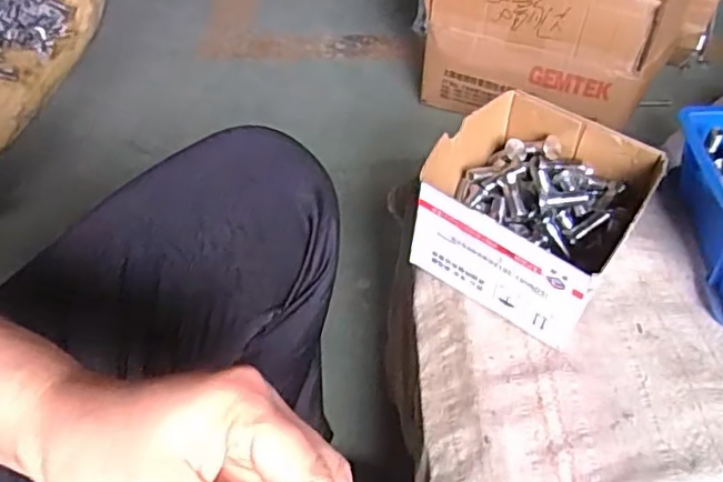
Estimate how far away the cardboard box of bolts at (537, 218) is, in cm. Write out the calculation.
Edge pixels: (576, 114), (469, 297)
True size ≈ 15.8 cm
Size in pixels = √((576 − 469)² + (297 − 114)²) = 212 px
Focal length ≈ 640 px
Depth = focal length × true size ÷ size in pixels = 640 × 15.8 ÷ 212 = 47.7 cm
